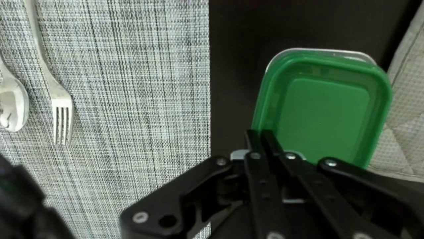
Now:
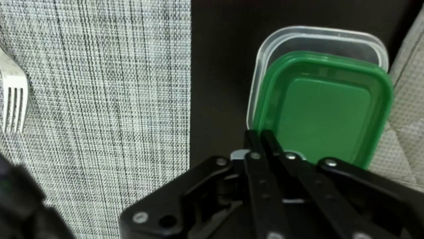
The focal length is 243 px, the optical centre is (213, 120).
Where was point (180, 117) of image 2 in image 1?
[202, 125]
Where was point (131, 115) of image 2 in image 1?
[159, 125]
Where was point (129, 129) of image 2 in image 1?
[158, 137]
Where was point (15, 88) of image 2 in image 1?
[62, 107]
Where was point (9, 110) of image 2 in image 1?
[58, 126]
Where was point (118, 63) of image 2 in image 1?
[147, 82]
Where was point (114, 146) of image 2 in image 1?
[145, 152]
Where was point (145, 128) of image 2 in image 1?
[172, 135]
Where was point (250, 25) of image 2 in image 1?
[260, 46]
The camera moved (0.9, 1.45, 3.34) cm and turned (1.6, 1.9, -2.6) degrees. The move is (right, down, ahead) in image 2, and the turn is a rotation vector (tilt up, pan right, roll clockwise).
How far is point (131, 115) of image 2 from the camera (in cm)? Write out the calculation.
Same point in image 1: (159, 125)
Lens distortion: small
Corrected for the turn = (159, 125) rotated by (-1.6, -1.9, 2.6) degrees = (150, 129)
Shift in x = 150 - 131 = 19 px
Pixels from centre = 150 - 213 = -63 px
Depth = (focal length × move right - pixels from centre × move ahead) / shift = (243 × 0.9 - (-63) × 3.34) / 19 = (218.7 - (-210.42)) / 19 = 429.12 / 19 = 22.6 cm
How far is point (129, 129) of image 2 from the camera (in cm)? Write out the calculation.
Same point in image 1: (158, 137)
Lens distortion: small
Corrected for the turn = (158, 137) rotated by (-1.6, -1.9, 2.6) degrees = (148, 141)
Shift in x = 148 - 129 = 19 px
Pixels from centre = 148 - 213 = -65 px
Depth = (focal length × move right - pixels from centre × move ahead) / shift = (243 × 0.9 - (-65) × 3.34) / 19 = (218.7 - (-217.1)) / 19 = 435.8 / 19 = 22.9 cm
